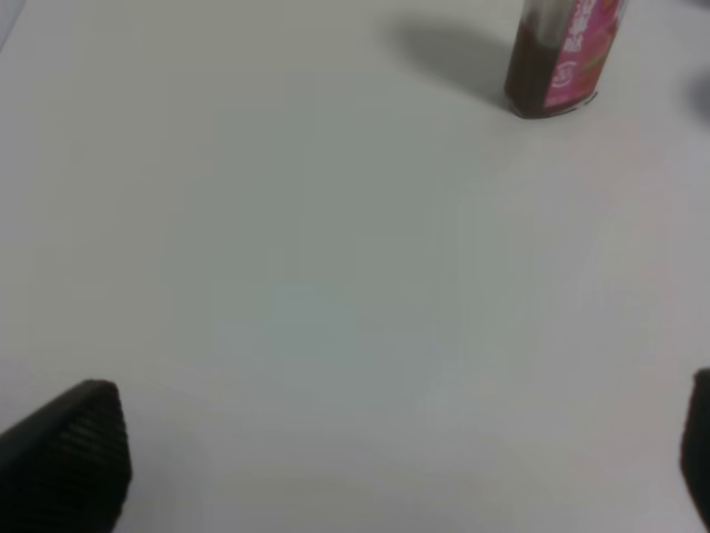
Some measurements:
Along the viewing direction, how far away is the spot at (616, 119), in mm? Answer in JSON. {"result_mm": 480}
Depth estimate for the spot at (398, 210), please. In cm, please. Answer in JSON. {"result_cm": 42.3}
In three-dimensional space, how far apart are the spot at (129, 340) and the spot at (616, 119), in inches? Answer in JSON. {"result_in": 14.0}
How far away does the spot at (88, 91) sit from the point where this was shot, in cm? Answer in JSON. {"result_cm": 49.7}
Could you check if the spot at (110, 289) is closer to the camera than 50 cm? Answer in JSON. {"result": true}
